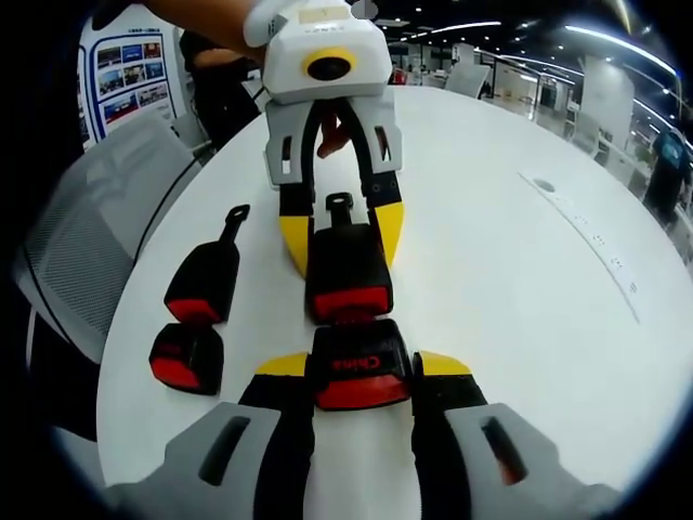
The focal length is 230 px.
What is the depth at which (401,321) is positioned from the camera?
0.153 meters

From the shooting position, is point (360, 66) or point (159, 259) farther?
point (159, 259)

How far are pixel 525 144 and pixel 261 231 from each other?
0.642 m

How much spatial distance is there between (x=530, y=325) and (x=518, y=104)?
583.7 cm

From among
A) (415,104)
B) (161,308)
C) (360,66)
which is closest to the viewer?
(360,66)

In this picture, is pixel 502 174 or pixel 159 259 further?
pixel 502 174

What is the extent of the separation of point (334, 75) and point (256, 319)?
0.570 ft

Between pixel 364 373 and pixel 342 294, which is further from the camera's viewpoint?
pixel 342 294

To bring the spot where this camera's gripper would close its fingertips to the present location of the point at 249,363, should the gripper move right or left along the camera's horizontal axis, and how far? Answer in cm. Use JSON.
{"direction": "left", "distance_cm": 7.6}

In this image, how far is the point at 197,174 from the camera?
396mm

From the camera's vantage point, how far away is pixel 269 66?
0.301 feet

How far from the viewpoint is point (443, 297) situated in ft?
0.535

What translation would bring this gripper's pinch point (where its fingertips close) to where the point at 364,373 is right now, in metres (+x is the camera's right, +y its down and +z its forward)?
(0.001, -0.005, -0.026)

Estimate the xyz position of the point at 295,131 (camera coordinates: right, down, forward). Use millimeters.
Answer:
(-40, -83, 136)

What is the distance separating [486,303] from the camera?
15.4 centimetres

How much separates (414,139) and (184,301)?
1.446ft

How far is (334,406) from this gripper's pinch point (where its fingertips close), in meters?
0.035

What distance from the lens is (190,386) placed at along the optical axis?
10.1 cm

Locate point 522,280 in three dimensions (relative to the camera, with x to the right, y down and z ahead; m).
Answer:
(0.152, 0.023, 0.165)

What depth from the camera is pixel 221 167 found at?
40.3 cm

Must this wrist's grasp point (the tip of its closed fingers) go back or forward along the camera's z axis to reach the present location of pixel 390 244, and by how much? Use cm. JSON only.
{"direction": "forward", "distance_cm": 4.4}

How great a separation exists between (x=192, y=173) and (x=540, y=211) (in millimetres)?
631

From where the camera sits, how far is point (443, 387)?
0.245 feet

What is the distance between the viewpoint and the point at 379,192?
0.519 ft

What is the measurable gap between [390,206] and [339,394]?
0.127m

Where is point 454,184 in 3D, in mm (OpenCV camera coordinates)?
(134, -93, 274)

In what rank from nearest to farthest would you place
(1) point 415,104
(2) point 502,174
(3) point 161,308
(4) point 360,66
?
1. (4) point 360,66
2. (3) point 161,308
3. (2) point 502,174
4. (1) point 415,104
